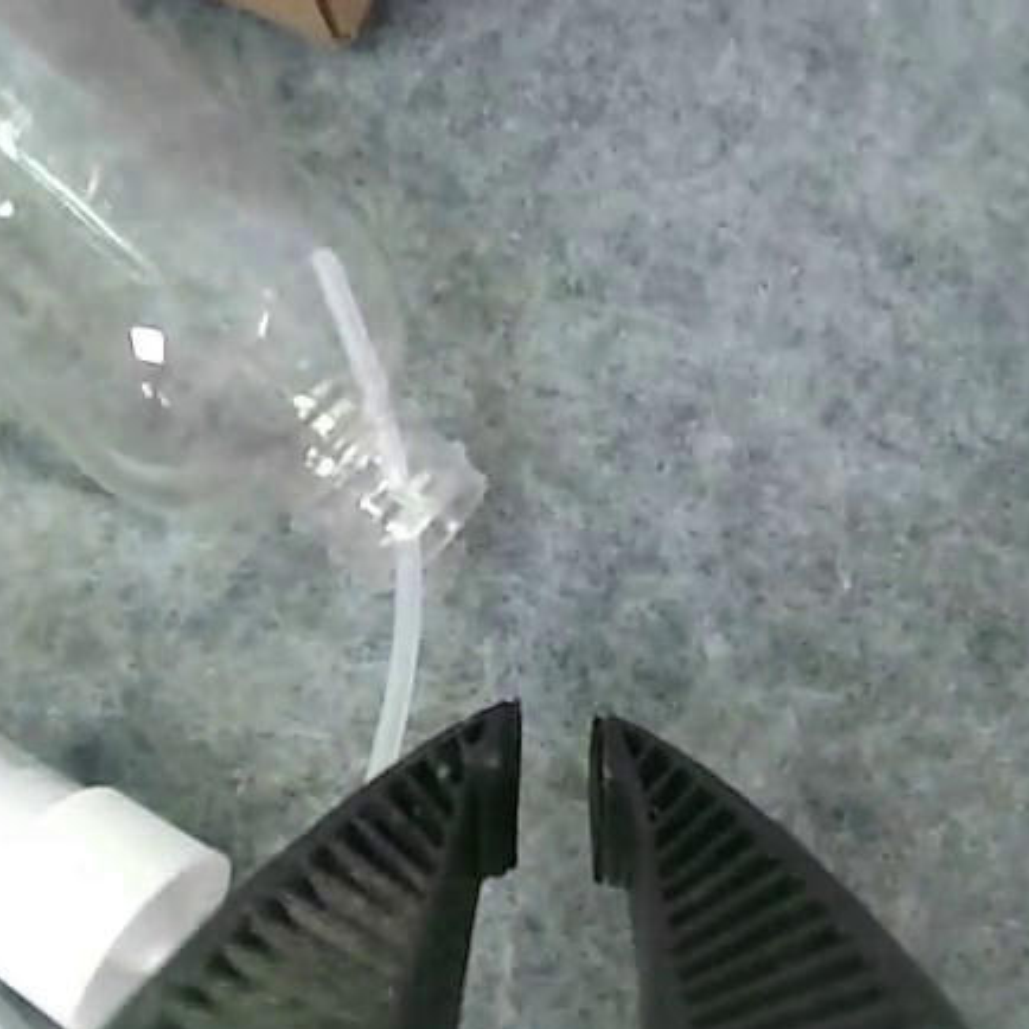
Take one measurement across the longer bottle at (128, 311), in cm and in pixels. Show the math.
Physical size ≈ 4.9 cm
Endpoints: (49, 433), (247, 129)
Apparent size = √((247 - 49)² + (433 - 129)²) = 363 px
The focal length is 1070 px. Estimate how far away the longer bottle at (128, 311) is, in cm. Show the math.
Distance = focal length · physical size / apparent size = 1070 · 4.9 / 363 = 14.4 cm
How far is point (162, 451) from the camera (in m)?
0.140
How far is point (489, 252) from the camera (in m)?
0.147
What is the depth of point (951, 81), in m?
0.152
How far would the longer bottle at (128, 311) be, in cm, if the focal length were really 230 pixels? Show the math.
Distance = focal length · physical size / apparent size = 230 · 4.9 / 363 = 3.1 cm
